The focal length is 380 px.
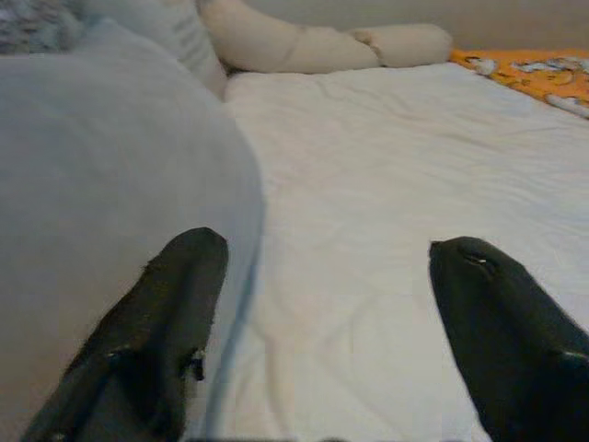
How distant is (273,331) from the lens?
1.033 ft

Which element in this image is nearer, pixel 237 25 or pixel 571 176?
pixel 571 176

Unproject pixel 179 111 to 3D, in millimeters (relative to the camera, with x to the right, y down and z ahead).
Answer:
(-93, -87, 287)

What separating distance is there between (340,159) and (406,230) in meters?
0.197

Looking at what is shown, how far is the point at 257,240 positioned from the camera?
415mm

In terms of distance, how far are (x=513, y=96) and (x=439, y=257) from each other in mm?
921

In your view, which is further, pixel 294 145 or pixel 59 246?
pixel 294 145

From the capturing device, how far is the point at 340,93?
2.866 ft

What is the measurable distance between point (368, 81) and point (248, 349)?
82.1cm

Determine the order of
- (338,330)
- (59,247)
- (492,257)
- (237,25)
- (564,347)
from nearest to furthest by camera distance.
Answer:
1. (564,347)
2. (492,257)
3. (59,247)
4. (338,330)
5. (237,25)

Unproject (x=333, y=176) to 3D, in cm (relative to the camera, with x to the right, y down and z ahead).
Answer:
(4.8, -7.0, 54.3)

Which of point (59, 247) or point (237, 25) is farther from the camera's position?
point (237, 25)

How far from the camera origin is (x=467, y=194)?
0.500 meters

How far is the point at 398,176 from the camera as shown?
0.543 meters

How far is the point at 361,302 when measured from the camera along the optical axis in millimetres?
342

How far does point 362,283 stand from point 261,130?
42.7cm

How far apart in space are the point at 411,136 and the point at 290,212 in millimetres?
325

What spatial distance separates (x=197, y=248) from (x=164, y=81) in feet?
0.858

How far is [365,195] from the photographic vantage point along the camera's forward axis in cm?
49.8

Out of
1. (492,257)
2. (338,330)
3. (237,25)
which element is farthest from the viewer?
(237,25)

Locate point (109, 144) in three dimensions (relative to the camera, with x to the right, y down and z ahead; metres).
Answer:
(-0.099, -0.042, 0.194)

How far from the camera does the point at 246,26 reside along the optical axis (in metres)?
0.976

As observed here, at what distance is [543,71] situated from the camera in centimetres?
97.5
